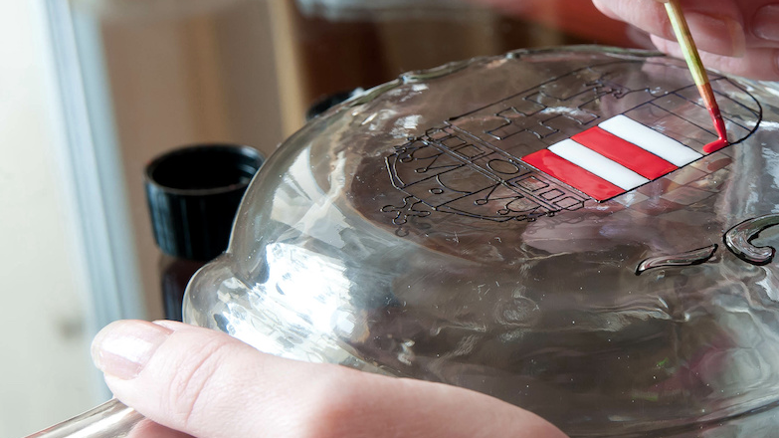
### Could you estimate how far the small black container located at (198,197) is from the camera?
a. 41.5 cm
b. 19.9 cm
a

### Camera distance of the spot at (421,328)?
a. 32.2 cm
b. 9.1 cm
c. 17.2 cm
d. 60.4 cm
a

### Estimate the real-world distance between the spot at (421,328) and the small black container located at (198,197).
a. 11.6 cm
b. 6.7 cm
a

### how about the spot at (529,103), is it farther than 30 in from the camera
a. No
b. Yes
a

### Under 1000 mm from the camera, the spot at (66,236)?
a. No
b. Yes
b

